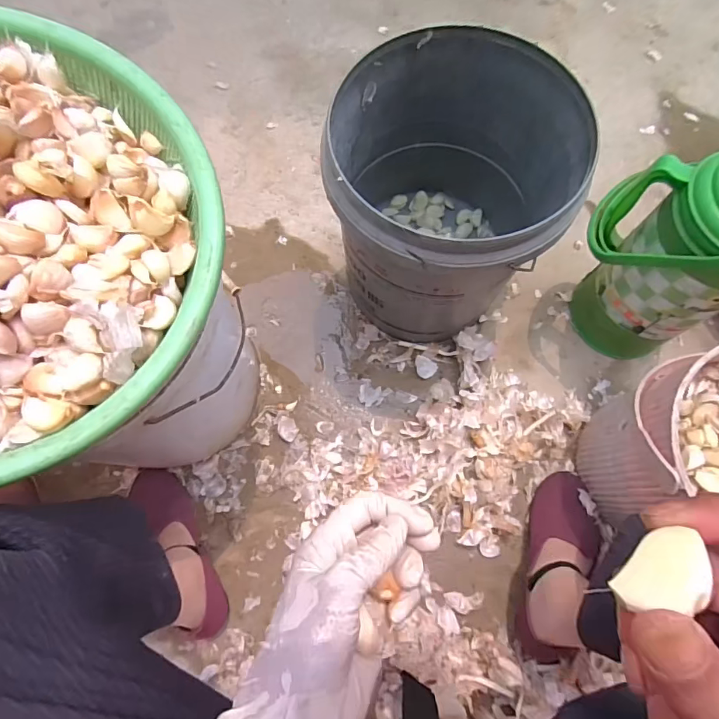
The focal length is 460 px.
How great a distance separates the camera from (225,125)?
2.900 ft

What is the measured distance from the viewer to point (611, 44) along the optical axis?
0.960 m

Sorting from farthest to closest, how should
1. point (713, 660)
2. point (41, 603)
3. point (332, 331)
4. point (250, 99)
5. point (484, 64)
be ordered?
point (250, 99) → point (332, 331) → point (484, 64) → point (41, 603) → point (713, 660)

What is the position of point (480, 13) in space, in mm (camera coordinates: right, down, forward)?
(265, -758, 1011)

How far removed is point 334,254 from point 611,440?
1.670ft

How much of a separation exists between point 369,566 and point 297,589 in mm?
38

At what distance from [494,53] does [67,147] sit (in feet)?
1.501

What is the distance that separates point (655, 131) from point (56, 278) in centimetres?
104.0

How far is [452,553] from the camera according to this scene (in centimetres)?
66.0

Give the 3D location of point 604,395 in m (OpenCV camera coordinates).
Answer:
(0.387, 0.058, 0.729)

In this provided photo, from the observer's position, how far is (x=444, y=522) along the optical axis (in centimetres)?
65.4

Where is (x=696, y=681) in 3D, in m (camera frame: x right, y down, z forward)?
(0.094, 0.090, 0.129)

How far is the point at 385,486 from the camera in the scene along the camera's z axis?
0.674 m

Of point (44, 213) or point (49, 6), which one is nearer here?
point (44, 213)

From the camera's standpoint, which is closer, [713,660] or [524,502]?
[713,660]

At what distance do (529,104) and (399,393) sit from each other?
42.4cm

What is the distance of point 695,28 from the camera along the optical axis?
0.987 meters

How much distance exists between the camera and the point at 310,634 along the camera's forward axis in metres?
0.213

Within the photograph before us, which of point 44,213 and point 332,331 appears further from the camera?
point 332,331

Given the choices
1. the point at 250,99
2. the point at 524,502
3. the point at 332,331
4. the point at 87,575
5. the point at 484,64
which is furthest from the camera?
the point at 250,99

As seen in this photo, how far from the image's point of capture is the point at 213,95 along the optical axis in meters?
0.902

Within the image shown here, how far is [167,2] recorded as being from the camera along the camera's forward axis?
0.985 metres

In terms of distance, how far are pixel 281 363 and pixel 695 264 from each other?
558mm
